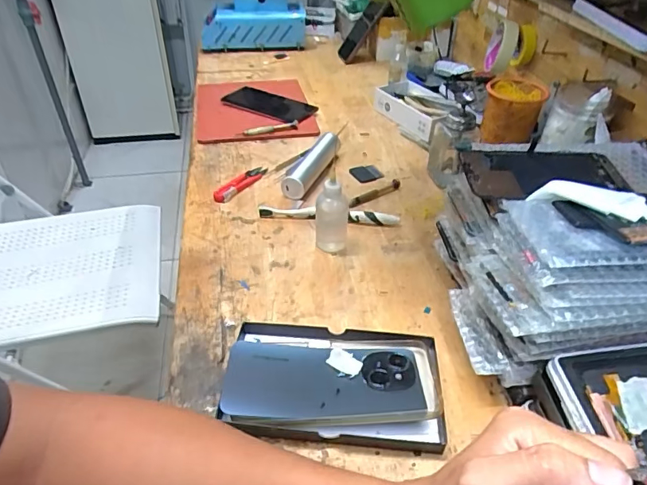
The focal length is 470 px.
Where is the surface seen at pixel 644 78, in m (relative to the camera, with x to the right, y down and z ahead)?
(0.382, -0.196, 0.554)

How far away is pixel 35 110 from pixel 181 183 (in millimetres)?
544

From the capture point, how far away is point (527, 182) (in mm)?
405

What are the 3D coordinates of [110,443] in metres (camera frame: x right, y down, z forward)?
(-0.132, 0.125, 0.291)

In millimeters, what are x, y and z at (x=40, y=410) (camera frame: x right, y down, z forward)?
(-180, 107, 297)

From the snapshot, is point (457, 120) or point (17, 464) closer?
point (17, 464)

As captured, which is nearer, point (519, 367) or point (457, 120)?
point (519, 367)

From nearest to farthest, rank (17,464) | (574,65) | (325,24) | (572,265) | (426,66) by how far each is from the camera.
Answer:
(17,464)
(572,265)
(574,65)
(426,66)
(325,24)

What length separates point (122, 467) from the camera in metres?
0.284

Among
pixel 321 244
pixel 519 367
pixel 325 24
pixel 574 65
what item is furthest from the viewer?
pixel 325 24

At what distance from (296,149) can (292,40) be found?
43.8cm

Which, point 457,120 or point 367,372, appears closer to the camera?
point 367,372

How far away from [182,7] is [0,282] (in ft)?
5.292

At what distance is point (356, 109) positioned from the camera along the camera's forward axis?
0.860m

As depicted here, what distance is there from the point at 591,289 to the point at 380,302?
0.657ft

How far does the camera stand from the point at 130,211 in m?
1.011

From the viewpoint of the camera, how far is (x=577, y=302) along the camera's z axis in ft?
1.081

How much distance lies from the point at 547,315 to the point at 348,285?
213 mm

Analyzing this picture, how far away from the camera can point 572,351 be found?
13.96 inches

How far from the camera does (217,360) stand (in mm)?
423

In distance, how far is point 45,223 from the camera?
0.972m

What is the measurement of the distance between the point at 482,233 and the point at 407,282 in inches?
4.35

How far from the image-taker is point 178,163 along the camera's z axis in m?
1.864
